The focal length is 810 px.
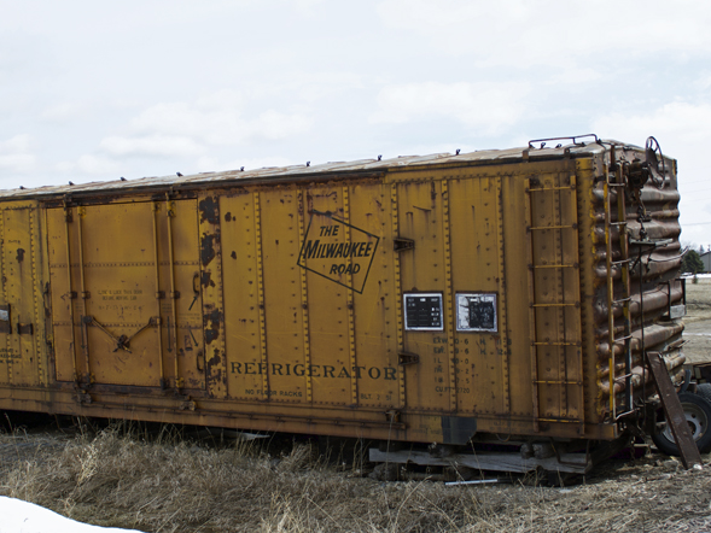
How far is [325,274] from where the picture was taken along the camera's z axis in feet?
30.1

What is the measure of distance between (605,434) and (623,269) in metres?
1.68

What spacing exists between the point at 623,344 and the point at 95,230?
6664 millimetres

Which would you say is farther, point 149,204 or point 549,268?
point 149,204

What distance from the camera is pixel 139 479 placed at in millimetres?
8410

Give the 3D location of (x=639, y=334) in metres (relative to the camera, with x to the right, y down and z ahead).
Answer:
(3.01, 0.73, 8.83)

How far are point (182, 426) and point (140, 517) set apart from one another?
366cm

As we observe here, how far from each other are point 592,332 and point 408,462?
8.26 ft

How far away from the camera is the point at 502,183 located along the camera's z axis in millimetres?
8249

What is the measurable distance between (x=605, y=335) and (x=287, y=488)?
3461 millimetres

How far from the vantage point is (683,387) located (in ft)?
31.2

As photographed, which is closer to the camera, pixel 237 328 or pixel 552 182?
pixel 552 182

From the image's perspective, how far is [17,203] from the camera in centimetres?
1108

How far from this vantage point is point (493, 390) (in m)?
8.33

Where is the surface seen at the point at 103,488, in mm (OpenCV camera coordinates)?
(-2628, 2319, 8246)

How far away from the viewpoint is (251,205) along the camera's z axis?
9561 millimetres

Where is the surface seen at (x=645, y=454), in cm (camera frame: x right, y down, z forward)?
(327, 213, 938)

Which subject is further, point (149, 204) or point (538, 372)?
point (149, 204)

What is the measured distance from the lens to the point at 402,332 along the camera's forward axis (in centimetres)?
876

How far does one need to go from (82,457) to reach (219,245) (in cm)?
293

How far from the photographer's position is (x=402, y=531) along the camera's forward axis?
23.1 feet
